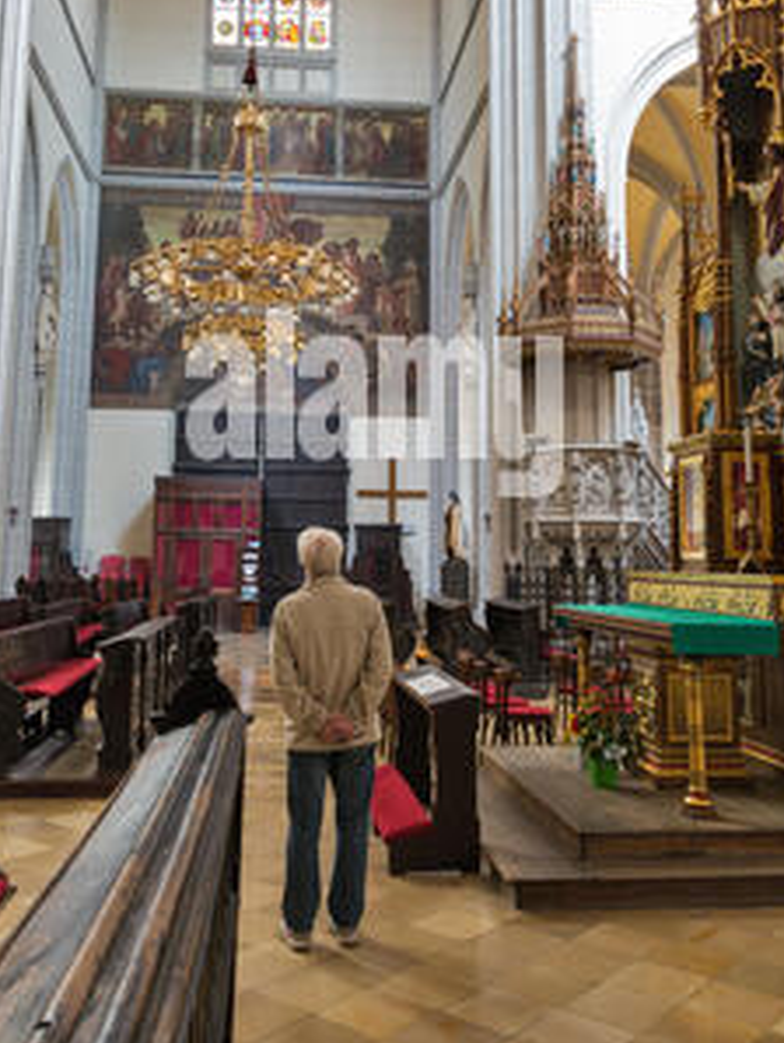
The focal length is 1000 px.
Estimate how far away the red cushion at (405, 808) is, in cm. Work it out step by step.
Edges: (388, 763), (388, 844)
Physical size ≈ 37.3 cm
Apparent size = 844 − 763 = 81 px
Depth = focal length × physical size / apparent size = 1000 × 37.3 / 81 = 460.5 cm
